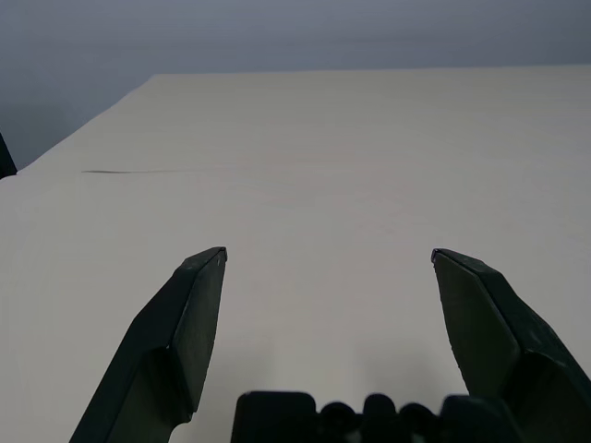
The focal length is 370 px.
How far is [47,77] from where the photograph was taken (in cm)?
86.1

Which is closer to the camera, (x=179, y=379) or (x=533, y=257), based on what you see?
(x=179, y=379)

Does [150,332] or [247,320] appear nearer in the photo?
[150,332]

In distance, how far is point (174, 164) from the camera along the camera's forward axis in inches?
15.81

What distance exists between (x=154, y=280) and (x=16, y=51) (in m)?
0.925

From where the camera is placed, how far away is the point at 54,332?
0.204 m

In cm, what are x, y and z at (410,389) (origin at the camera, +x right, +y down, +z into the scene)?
(5.3, 7.6, 16.8)

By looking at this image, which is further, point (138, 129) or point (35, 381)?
point (138, 129)

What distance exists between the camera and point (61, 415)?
163 millimetres

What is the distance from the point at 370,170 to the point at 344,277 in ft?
0.564

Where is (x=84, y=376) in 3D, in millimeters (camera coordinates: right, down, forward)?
(-105, 74, 180)

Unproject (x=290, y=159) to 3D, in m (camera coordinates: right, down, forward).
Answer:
(-0.005, -0.074, 0.405)

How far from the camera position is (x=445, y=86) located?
2.170 ft

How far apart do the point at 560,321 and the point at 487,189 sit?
6.39 inches

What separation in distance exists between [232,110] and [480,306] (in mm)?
546

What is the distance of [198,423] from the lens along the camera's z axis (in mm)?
159

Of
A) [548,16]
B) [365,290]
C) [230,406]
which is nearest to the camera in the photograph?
[230,406]

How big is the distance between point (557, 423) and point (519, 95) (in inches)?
26.46

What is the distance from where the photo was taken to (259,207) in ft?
1.039

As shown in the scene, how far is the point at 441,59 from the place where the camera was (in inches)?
29.57

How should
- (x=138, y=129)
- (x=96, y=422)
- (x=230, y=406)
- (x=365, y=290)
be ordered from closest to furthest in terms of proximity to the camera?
(x=96, y=422) → (x=230, y=406) → (x=365, y=290) → (x=138, y=129)

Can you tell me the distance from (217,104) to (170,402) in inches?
22.83

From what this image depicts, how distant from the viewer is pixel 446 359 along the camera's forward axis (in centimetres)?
18.0
